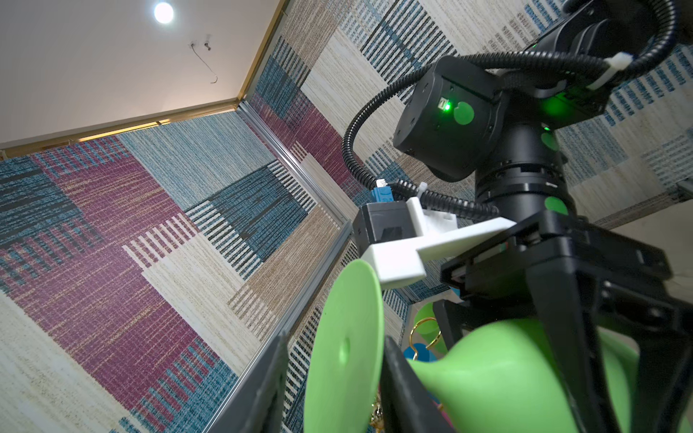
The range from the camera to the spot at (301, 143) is 862 mm.
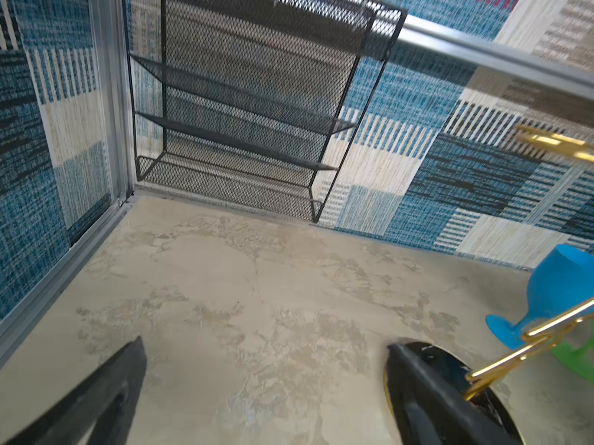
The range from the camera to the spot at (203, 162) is 495 mm.
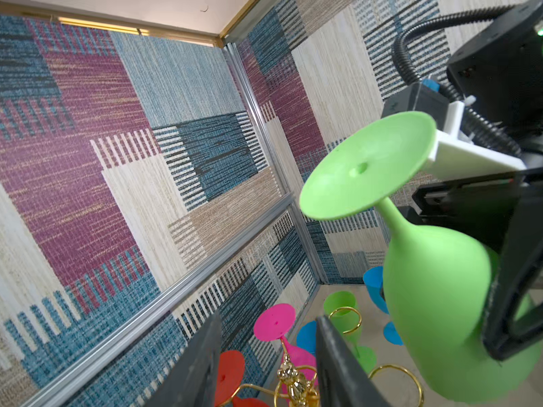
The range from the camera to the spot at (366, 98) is 658 mm.
